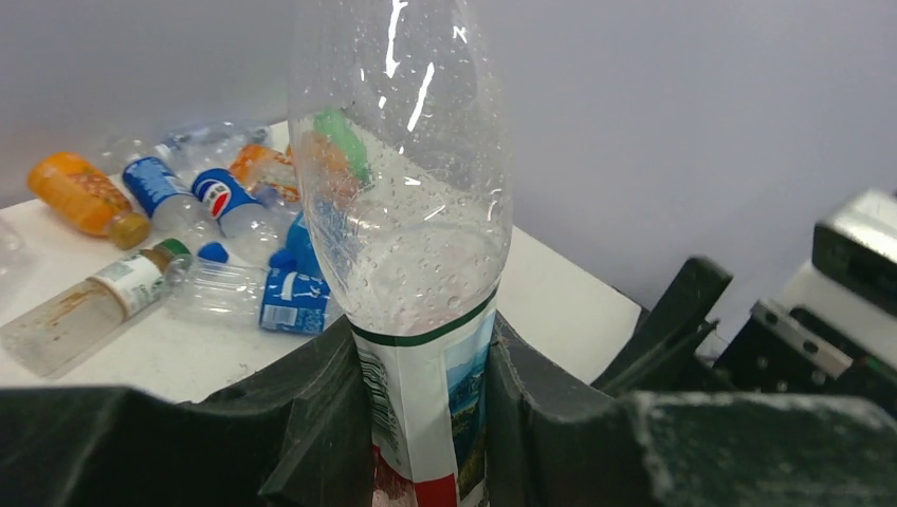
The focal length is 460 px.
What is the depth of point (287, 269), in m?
0.555
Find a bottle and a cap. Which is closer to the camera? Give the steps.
Bottle: at (67, 324), depth ≈ 40.3 cm
Cap: at (129, 226), depth ≈ 51.1 cm
Depths: 40.3 < 51.1
Closer to the camera: bottle
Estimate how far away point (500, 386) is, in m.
0.088
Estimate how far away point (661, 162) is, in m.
0.710
